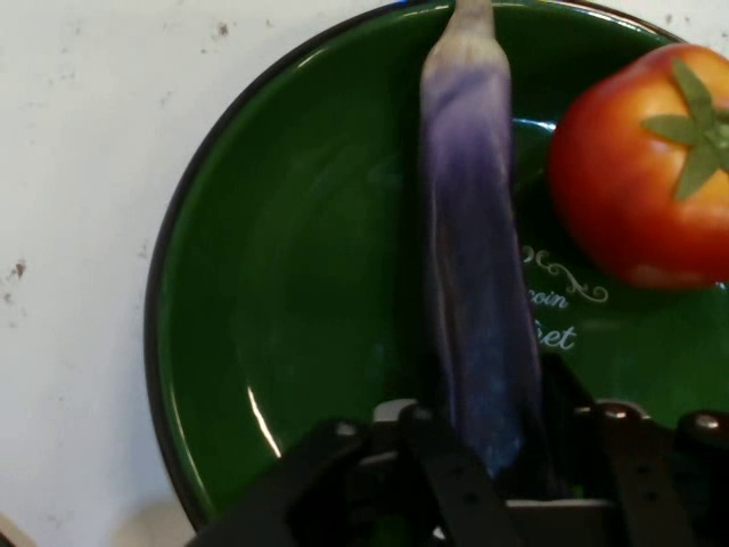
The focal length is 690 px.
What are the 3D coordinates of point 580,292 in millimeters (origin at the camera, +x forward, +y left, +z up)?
(240, -75, -7)

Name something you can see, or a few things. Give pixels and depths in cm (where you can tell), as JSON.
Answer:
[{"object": "dark green plate", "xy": [285, 298], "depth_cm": 22.8}, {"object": "long purple eggplant", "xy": [473, 275]}, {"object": "red tomato", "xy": [637, 170], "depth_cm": 19.6}]

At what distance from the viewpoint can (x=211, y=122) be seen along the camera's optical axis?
0.252 meters

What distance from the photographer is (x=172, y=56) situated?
25.9cm

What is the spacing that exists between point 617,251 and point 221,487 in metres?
0.134

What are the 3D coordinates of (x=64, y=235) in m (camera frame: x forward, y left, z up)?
(0.235, 0.102, 0.013)

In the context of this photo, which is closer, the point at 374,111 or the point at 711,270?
the point at 711,270

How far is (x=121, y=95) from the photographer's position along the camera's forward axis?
253 millimetres

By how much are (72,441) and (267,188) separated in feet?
0.329

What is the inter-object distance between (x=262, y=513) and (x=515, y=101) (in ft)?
0.632

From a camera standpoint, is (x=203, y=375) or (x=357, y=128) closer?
(x=203, y=375)

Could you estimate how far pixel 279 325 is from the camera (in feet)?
0.739

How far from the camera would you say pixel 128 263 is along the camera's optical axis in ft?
0.767

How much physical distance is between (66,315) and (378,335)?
0.336 feet

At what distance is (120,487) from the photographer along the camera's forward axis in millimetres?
213

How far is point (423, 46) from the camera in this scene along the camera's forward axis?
233 millimetres

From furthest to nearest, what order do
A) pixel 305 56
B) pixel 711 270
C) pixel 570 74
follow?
pixel 570 74, pixel 305 56, pixel 711 270

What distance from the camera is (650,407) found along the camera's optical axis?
229 mm
